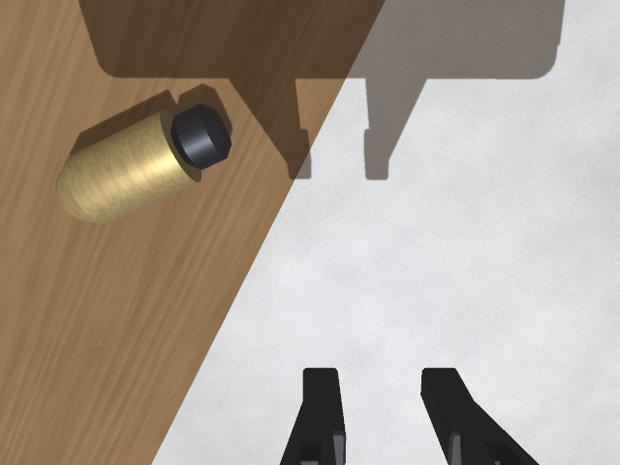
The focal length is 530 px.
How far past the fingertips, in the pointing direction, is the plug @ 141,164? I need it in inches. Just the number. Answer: 2
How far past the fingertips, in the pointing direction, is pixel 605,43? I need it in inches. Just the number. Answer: 3
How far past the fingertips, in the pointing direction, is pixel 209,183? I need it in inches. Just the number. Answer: 3
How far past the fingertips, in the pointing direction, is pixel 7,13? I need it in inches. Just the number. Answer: 3
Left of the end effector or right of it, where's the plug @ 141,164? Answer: left
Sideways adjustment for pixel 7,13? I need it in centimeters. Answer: left by 11
